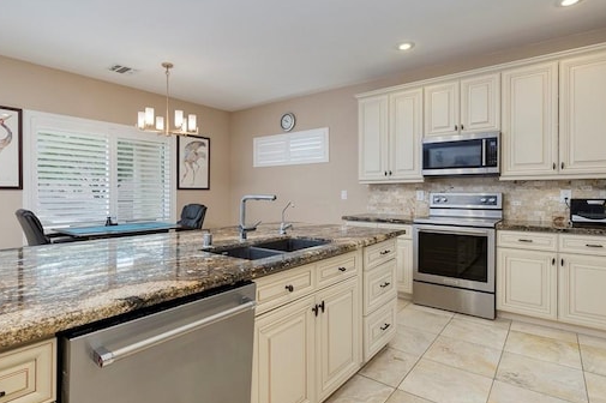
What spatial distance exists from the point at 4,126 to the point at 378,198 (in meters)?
4.32

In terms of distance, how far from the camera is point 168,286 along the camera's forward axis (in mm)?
1123

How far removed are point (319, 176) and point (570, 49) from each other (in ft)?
10.1

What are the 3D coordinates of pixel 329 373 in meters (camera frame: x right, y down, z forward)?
(0.15, 0.97, 1.86)

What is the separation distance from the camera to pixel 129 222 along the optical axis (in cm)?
479

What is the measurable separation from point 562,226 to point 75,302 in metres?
3.49

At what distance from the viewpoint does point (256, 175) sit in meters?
5.86

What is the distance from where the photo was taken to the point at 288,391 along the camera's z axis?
5.18ft

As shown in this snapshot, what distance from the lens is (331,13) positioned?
2.85 meters

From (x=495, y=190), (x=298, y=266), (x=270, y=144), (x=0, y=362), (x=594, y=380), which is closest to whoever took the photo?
(x=0, y=362)

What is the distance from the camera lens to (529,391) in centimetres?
198

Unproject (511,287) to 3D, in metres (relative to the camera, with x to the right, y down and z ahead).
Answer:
(1.91, 0.79, 3.01)

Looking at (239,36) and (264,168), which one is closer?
(239,36)

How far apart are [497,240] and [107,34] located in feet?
13.4

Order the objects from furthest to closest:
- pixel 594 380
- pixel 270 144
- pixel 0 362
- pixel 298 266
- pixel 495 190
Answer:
pixel 270 144, pixel 495 190, pixel 594 380, pixel 298 266, pixel 0 362

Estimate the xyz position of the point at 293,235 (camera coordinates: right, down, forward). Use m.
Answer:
(-0.06, 0.24, 2.35)

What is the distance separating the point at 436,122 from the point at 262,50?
6.54 ft

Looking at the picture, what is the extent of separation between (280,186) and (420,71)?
263 centimetres

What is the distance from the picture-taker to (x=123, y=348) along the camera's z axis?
3.07 feet

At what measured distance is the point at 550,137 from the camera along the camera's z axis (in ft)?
9.94

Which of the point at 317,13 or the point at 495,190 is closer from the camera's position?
the point at 317,13

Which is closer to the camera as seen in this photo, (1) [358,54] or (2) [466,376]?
(2) [466,376]

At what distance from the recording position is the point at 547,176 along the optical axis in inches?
120
